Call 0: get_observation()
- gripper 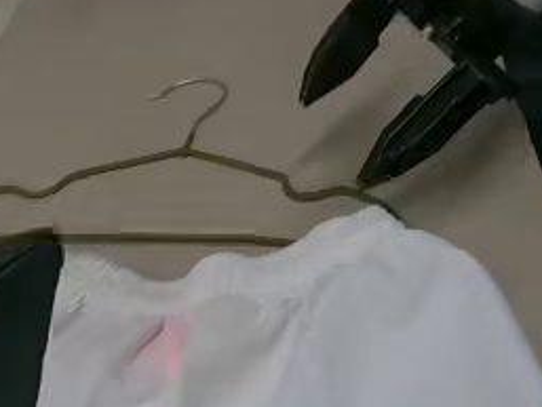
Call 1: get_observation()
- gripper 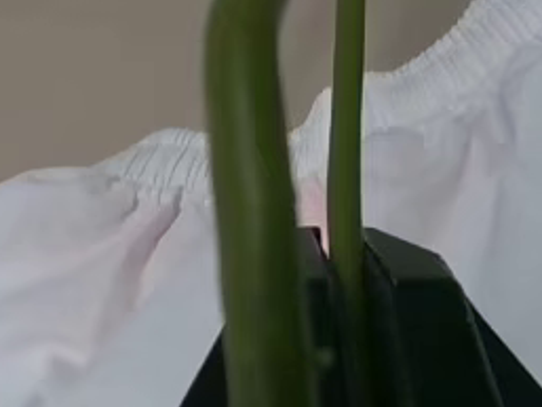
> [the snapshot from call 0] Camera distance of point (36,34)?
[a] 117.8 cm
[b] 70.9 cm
b
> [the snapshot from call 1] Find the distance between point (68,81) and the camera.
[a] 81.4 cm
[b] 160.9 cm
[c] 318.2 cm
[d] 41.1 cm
d
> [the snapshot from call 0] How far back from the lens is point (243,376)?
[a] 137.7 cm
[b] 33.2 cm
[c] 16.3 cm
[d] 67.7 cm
b
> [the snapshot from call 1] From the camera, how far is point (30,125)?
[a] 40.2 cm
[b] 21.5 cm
a
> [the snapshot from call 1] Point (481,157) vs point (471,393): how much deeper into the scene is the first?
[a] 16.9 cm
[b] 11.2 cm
a
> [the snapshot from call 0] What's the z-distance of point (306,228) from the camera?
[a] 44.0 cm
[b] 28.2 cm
a
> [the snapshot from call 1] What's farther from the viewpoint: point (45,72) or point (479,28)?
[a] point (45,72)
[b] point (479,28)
a
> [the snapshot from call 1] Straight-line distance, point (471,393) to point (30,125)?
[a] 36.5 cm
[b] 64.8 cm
a
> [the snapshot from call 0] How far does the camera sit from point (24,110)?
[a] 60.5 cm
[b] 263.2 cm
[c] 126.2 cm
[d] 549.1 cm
a
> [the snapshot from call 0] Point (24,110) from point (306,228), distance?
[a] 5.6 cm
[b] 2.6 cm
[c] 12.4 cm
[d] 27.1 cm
d
